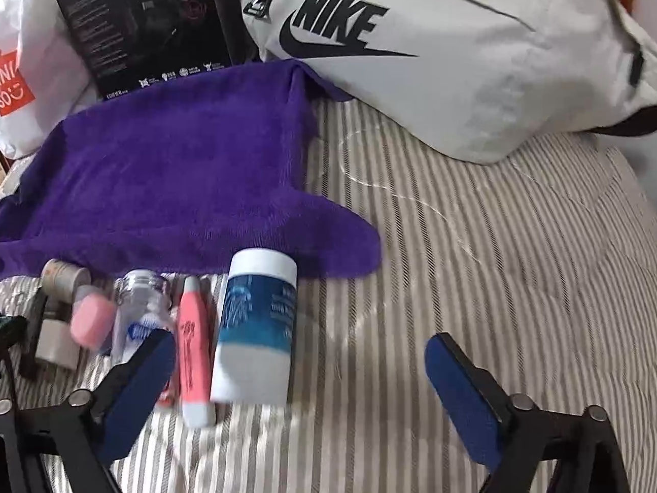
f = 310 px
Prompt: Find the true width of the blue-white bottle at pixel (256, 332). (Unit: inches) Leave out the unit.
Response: 1.4

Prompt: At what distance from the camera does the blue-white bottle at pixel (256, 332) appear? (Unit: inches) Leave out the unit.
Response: 5.2

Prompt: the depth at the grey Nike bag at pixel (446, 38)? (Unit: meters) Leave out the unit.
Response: 0.146

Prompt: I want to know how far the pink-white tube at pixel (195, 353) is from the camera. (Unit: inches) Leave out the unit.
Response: 6.0

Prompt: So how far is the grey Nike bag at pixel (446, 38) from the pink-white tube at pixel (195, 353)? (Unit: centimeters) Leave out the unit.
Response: 23.5

